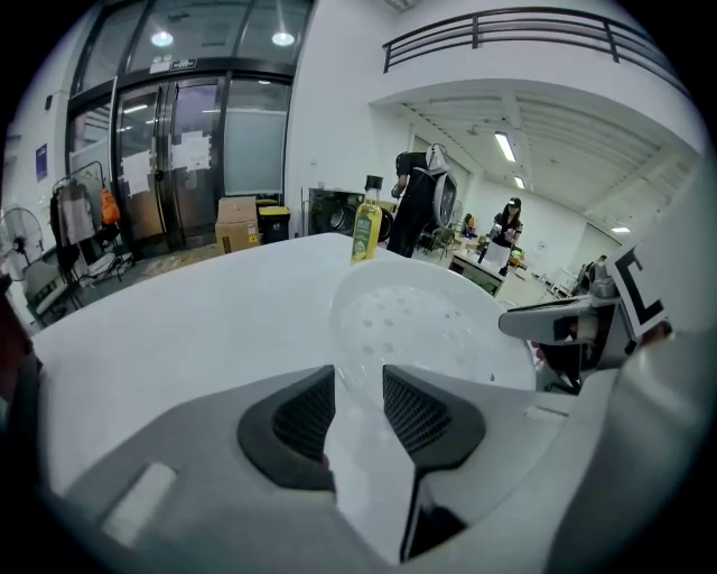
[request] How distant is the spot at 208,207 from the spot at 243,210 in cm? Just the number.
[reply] 72
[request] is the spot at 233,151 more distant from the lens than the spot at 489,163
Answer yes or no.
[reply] No
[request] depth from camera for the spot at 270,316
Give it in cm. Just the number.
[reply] 24
